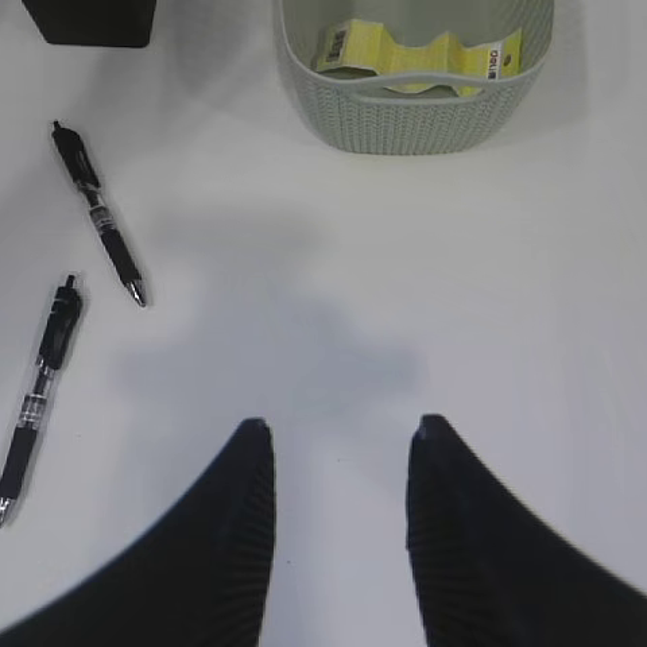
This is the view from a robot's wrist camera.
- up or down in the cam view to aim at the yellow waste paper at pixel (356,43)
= up
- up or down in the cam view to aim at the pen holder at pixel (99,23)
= up
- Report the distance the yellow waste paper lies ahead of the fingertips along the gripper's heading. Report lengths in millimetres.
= 373
